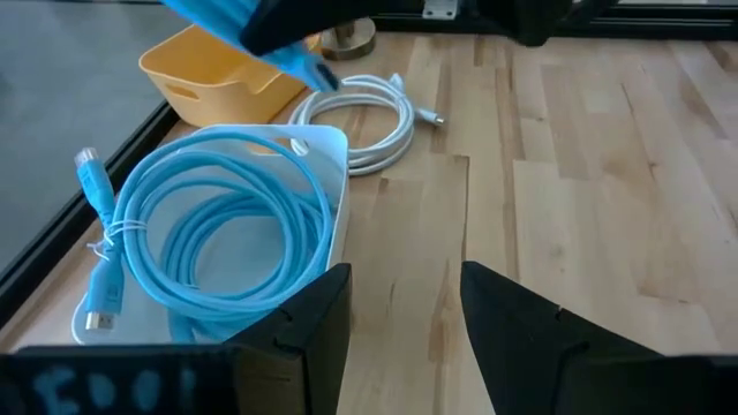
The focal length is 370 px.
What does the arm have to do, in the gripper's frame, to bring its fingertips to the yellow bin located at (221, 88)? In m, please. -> 0.164 metres left, 0.045 metres up and 0.300 metres forward, relative to the hand.
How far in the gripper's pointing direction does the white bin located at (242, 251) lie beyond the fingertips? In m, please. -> 0.204 metres.
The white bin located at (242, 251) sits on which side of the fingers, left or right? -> Going by the photo, left.
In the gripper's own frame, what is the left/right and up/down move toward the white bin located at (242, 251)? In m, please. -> The in-plane displacement from the gripper axis to the white bin located at (242, 251) amounts to 0.127 metres left and 0.092 metres down.
